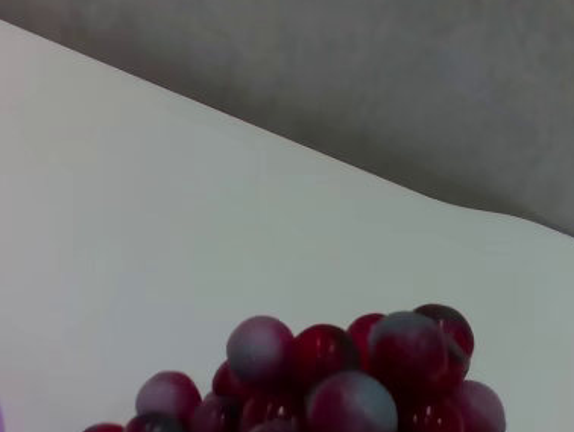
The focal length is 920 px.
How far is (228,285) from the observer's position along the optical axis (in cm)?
38.8

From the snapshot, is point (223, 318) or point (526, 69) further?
point (526, 69)

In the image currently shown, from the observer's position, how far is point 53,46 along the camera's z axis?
586 mm

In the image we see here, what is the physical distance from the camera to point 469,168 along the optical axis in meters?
0.547

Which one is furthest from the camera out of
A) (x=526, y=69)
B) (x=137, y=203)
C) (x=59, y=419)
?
(x=526, y=69)

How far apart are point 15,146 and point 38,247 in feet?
0.308

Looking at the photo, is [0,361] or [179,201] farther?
[179,201]

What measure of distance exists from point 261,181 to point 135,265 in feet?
0.419

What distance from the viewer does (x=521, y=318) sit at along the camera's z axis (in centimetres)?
43.6

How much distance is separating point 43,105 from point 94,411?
0.252 metres

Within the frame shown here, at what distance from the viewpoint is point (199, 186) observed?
0.467m

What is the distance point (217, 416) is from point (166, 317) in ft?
0.371

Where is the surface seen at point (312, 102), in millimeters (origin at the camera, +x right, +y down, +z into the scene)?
(15, -70, 571)

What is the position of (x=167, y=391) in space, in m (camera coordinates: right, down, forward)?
(-0.035, 0.051, 0.264)

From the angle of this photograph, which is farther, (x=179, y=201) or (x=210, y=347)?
(x=179, y=201)

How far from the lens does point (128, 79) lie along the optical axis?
56.9 cm

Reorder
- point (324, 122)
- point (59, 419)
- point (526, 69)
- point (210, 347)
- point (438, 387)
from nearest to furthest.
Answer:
point (438, 387)
point (59, 419)
point (210, 347)
point (526, 69)
point (324, 122)

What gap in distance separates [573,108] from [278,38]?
176 mm

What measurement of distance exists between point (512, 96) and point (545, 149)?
0.117 ft

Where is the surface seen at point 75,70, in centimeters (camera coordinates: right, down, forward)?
(-12.9, -8.8, 56.1)

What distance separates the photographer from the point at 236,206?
1.506ft

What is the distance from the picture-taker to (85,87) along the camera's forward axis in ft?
1.776

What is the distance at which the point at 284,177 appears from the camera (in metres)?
0.506
